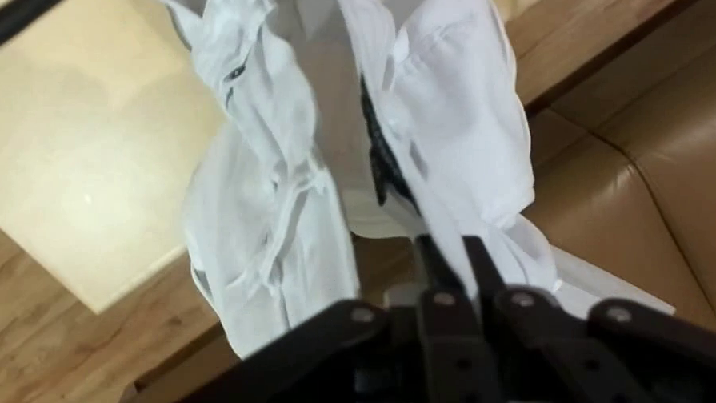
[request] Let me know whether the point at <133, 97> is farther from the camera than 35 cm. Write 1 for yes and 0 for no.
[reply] 1
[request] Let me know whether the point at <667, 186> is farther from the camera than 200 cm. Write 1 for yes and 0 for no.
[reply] 0
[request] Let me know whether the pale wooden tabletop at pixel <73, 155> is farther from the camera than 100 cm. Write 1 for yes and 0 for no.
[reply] 0
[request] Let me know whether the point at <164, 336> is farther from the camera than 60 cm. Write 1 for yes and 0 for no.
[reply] 1
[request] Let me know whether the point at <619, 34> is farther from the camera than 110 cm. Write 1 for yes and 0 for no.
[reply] 1
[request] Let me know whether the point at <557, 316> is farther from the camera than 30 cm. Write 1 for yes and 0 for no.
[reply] 0
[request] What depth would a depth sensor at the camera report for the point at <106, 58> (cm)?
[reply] 76.2 cm.
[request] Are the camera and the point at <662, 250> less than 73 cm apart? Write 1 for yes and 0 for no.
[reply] 0
